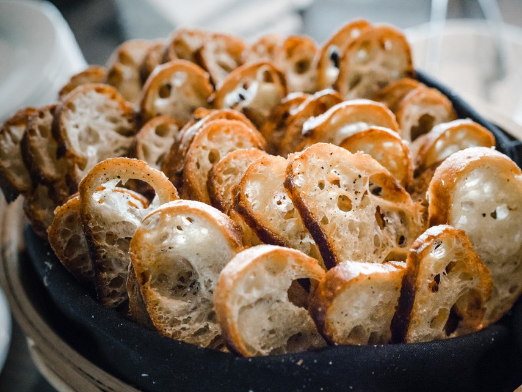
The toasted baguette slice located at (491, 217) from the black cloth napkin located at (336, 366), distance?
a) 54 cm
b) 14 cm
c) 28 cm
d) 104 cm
b
